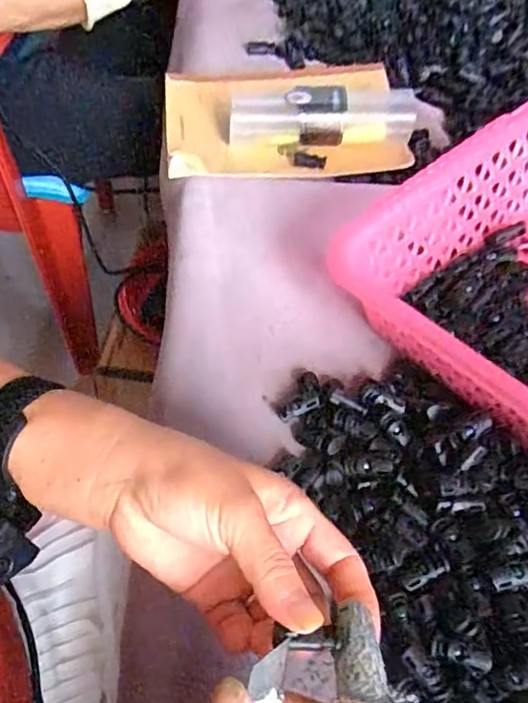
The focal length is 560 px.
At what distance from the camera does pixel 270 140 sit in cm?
54.3

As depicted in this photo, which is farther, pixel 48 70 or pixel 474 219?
pixel 48 70

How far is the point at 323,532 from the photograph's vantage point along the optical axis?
26.6 centimetres

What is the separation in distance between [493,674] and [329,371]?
20.7 centimetres

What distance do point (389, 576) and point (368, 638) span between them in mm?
96

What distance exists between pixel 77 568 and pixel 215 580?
0.555 ft

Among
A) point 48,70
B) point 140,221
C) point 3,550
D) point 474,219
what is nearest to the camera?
point 3,550

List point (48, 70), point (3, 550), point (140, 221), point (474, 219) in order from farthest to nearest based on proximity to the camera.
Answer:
point (140, 221) → point (48, 70) → point (474, 219) → point (3, 550)

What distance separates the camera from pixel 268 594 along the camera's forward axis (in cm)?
21.4

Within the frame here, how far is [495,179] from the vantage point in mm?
439

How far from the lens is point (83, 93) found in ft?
2.427

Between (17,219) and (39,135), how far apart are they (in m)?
0.110

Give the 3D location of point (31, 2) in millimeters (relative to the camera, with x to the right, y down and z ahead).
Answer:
(-240, -333, 598)

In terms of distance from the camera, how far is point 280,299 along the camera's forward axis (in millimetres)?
438

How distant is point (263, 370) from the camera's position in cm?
39.6

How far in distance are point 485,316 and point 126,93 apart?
557 millimetres

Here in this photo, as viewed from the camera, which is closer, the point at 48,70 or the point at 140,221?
the point at 48,70

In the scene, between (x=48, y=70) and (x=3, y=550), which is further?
(x=48, y=70)

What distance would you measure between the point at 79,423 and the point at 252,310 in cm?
19.6

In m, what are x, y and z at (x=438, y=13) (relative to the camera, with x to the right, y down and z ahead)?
(0.152, -0.305, 0.643)

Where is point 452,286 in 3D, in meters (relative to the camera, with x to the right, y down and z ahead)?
(0.121, -0.035, 0.425)

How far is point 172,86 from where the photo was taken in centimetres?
58.2

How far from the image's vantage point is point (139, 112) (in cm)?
77.6
